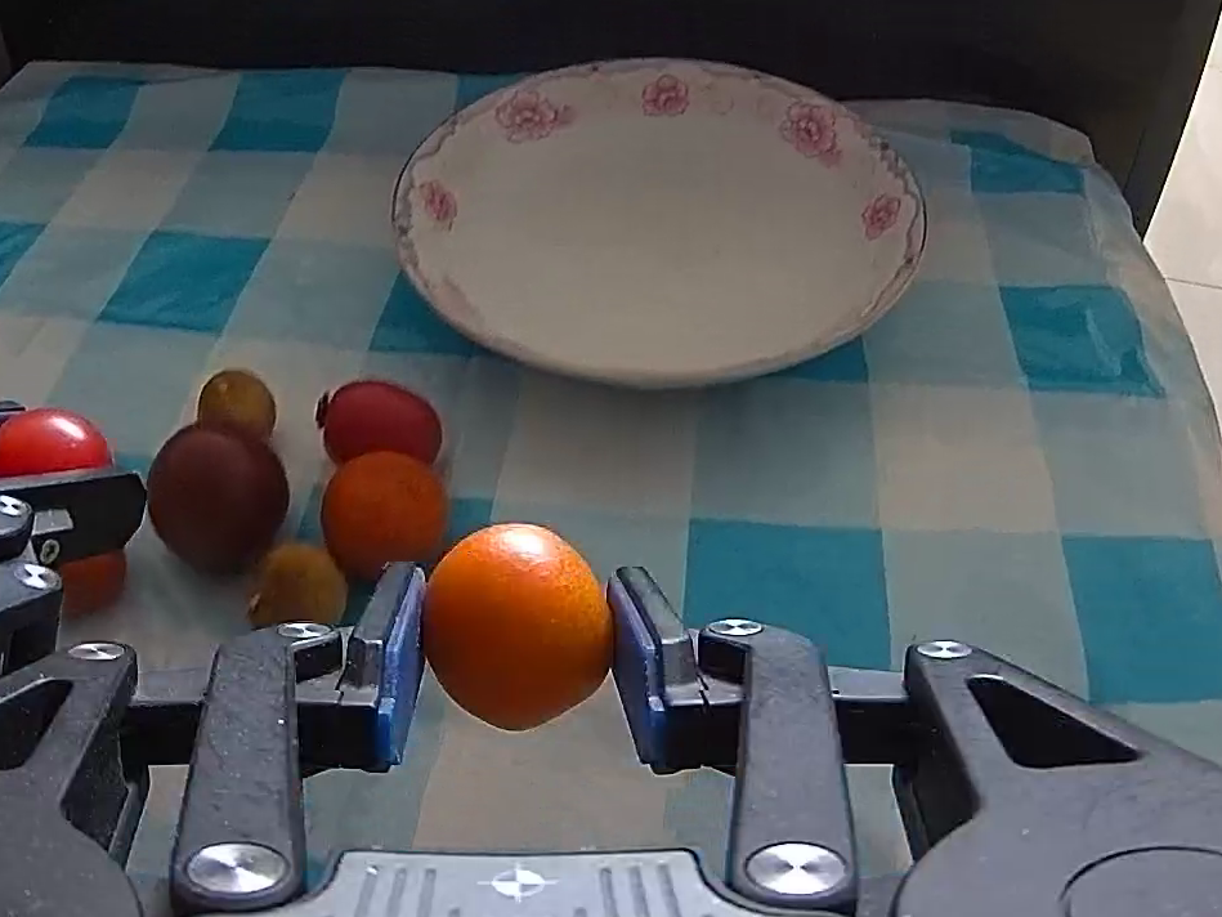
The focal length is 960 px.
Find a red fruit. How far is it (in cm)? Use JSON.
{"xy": [365, 416], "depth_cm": 26.0}
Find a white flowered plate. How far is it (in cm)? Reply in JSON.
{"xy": [650, 224], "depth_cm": 33.8}
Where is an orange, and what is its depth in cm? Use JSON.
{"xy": [515, 626], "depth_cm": 12.5}
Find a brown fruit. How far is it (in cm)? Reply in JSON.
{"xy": [214, 486], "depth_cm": 23.7}
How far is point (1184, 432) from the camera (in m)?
0.256
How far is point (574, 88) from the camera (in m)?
0.369
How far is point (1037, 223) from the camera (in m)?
0.330
